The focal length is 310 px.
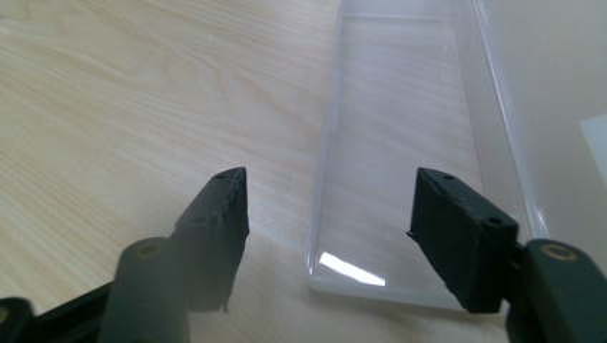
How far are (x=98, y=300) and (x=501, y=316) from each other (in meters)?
0.117

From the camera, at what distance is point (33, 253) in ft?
0.407

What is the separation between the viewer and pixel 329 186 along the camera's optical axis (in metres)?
0.134

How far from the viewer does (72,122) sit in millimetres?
162

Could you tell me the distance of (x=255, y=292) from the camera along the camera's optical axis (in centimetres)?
11.2

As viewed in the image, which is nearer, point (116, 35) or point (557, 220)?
point (557, 220)

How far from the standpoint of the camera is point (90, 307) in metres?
0.061

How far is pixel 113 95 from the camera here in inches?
6.72

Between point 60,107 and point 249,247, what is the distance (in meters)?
0.137

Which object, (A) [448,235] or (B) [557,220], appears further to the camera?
(B) [557,220]

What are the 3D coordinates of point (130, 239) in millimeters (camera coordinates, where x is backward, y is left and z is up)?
(-126, 70, -27)

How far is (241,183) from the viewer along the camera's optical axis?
9.0cm

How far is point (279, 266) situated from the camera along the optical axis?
0.383 feet

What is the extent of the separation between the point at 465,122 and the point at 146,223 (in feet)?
0.498

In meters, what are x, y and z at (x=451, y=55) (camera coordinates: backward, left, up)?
(-0.175, -0.085, 0.066)

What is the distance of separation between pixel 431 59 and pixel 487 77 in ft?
0.100

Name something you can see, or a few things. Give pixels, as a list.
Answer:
- clear plastic case [401, 143]

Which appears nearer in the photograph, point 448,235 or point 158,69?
point 448,235
